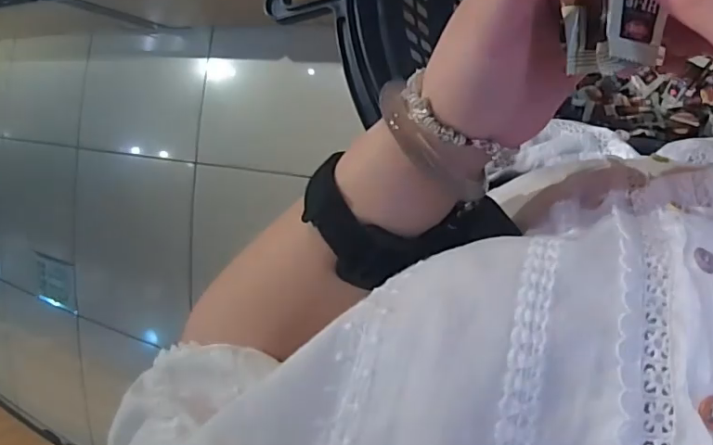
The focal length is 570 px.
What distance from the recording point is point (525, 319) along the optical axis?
0.549ft

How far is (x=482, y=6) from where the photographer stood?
0.188 meters

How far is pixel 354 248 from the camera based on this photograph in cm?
26.2

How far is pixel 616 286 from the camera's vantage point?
169 millimetres

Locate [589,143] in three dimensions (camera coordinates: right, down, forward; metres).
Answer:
(0.157, -0.055, 0.364)

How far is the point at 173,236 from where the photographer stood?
1801mm

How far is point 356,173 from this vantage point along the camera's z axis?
253 mm

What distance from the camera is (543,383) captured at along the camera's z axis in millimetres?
155

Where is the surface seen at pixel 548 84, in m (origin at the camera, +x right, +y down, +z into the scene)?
(0.082, -0.060, 0.232)

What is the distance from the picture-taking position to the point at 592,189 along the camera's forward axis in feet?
0.871

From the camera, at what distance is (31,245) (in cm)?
226.2

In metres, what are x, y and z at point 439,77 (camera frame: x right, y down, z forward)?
(0.031, -0.056, 0.214)
